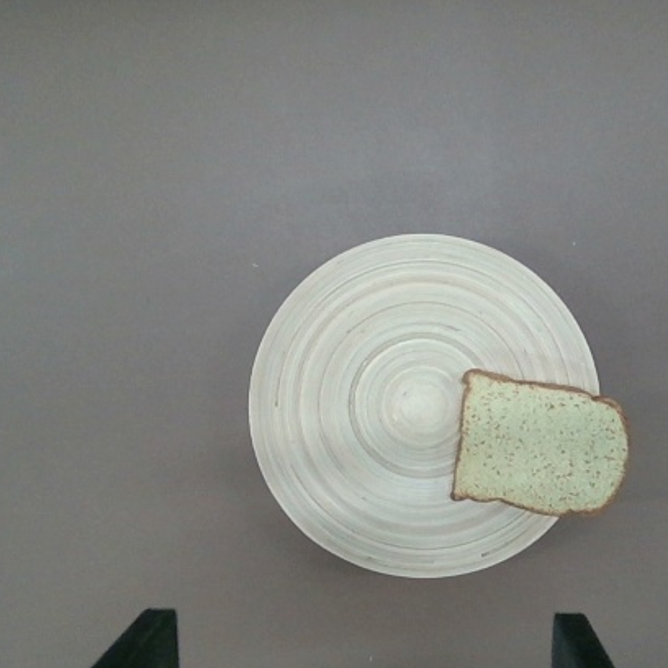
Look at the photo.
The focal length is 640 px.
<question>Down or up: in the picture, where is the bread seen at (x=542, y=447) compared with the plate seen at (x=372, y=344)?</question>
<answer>Down</answer>
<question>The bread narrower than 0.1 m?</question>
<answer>No</answer>
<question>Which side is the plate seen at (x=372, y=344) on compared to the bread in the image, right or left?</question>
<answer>Left</answer>
